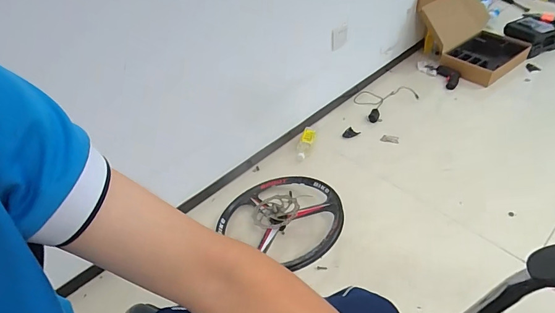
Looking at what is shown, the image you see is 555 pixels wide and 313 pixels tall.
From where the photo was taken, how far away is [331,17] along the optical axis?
1354mm

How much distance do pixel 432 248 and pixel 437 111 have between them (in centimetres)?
70.7

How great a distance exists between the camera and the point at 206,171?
1325 millimetres

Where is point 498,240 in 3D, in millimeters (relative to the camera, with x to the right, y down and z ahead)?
(682, 258, 1089)

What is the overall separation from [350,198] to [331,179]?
0.11m

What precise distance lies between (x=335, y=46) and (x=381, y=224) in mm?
730

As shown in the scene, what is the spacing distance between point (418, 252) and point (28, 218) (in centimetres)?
112.7

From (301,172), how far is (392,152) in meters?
0.38

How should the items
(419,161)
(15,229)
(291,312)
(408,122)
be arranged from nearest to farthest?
(15,229)
(291,312)
(419,161)
(408,122)

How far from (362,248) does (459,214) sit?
0.35 meters

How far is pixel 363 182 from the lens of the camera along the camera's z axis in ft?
4.36

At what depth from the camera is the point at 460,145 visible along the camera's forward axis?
4.568 feet

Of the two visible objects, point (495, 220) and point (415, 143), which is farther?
point (415, 143)

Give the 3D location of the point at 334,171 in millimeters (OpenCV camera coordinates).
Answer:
(220, 58, 1361)

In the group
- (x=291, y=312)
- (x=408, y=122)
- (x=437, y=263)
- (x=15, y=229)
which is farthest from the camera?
(x=408, y=122)

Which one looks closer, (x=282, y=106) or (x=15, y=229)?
(x=15, y=229)

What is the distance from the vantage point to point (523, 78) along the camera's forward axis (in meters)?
1.73

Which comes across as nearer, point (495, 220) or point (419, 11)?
point (495, 220)

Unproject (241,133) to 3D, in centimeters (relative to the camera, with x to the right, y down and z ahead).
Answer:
(-13.2, -8.4, 128.8)

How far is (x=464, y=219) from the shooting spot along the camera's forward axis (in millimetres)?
1166

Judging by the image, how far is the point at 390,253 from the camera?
114.2cm

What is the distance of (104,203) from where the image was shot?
0.837 ft

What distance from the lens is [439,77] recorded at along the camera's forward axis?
1.77m
